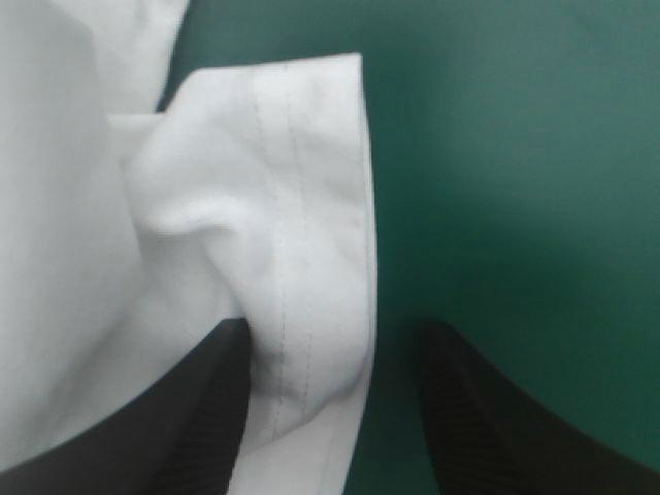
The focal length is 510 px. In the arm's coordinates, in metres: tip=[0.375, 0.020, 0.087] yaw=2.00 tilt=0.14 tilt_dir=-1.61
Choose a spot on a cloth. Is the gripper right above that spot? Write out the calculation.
Cloth: pixel (155, 227)
Where the gripper would land: (334, 357)
Gap right in the image ≈ -0.038 m
Gap up in the image ≈ 0.033 m
Image right, in the arm's axes = (cos(yaw), sin(yaw)) = (cos(2.00), sin(2.00)) = (-0.416, 0.909)
Image up, in the arm's axes = (-sin(yaw), cos(yaw)) = (-0.909, -0.416)
Move = gap right × image right + gap up × image up = -0.038 × (-0.416, 0.909) + 0.033 × (-0.909, -0.416) = (-0.014, -0.048) m
Goal = tip + move = (0.375, 0.020) + (-0.014, -0.048) = (0.361, -0.028) m
Distance to move = √((-0.014)² + (-0.048)²) = 0.050 m
Lined up (within 0.02 m)? 0.050 ≥ 0.02, so no
